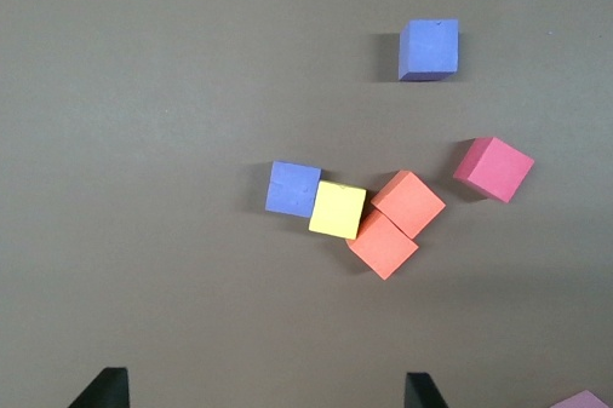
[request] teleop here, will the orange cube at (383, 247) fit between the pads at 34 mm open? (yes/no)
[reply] No
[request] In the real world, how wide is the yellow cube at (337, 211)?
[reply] Approximately 58 mm.
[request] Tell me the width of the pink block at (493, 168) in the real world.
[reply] I'd estimate 74 mm.
